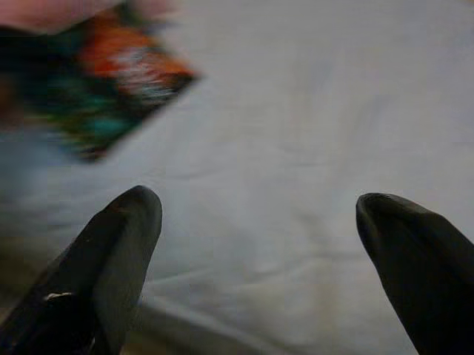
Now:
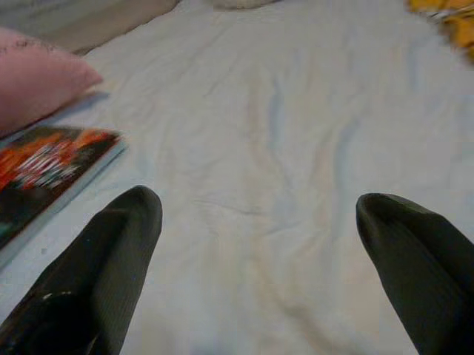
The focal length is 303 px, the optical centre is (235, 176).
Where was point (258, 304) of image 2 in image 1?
[281, 206]
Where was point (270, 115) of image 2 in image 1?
[312, 70]
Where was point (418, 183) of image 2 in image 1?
[418, 152]
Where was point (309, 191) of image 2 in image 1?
[332, 140]
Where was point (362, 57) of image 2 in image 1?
[407, 33]
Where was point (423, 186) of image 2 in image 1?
[420, 155]
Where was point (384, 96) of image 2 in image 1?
[414, 76]
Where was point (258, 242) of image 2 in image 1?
[287, 166]
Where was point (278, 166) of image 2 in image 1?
[312, 115]
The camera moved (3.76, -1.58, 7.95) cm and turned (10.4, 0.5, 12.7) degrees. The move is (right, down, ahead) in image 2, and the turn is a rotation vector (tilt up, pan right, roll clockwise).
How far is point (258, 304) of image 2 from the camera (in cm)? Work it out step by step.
Same point in image 1: (281, 206)
Lens distortion: small
Without the rotation = (281, 206) rotated by (-10.4, -0.5, -12.7) degrees = (292, 252)
Disparity in y = 252 - 304 = -52 px
Pixels from centre = 252 - 176 = 76 px
Depth = (focal length × move down - pixels from centre × move ahead) / disparity = (303 × (-1.58) - 76 × 7.95) / (-52) = (-478.74 - 604.2) / (-52) = -1082.94 / (-52) = 20.8 cm
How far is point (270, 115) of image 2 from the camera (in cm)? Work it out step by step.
Same point in image 1: (312, 70)
Lens distortion: small
Without the rotation = (312, 70) rotated by (-10.4, -0.5, -12.7) degrees = (288, 115)
Disparity in x = 288 - 270 = 18 px
Pixels from centre = 288 - 235 = 53 px
Depth = (focal length × move right - pixels from centre × move ahead) / disparity = (303 × 3.76 - 53 × 7.95) / 18 = (1139.28 - 421.35) / 18 = 717.93 / 18 = 39.9 cm
